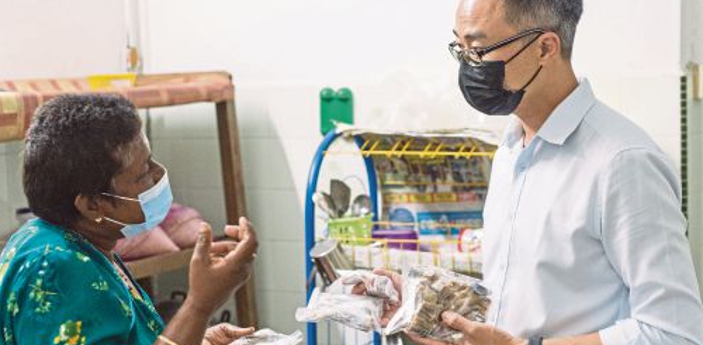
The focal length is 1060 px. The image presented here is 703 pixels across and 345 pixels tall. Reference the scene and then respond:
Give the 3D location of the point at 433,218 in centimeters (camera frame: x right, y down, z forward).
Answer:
(25, 14, 320)

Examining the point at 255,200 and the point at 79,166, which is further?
the point at 255,200

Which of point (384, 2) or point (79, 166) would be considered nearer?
point (79, 166)

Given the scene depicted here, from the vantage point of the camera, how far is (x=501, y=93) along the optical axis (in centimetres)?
195

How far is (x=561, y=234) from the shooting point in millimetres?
1821

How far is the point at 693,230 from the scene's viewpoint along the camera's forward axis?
3.19m

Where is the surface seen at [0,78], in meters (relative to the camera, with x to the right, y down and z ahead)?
(-1.12, -0.30, 3.39)

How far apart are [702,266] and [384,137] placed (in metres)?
1.04

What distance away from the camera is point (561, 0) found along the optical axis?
6.22ft

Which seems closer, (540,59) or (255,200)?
(540,59)

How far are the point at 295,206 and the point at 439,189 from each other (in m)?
0.68

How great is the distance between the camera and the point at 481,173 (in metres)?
3.15

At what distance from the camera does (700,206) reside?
3.24m

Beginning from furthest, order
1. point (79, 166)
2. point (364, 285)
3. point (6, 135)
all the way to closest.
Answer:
point (6, 135), point (364, 285), point (79, 166)

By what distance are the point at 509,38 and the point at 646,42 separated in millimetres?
1346

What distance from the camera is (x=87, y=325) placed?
1602mm

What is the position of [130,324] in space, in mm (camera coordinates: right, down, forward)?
(-350, 240, 1680)

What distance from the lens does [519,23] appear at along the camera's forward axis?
74.3 inches

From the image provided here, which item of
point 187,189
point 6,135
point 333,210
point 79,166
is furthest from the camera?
point 187,189

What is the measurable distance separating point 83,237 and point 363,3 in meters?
1.94

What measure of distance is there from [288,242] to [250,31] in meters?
0.75

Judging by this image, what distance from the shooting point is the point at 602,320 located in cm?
183

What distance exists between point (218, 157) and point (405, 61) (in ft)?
2.70
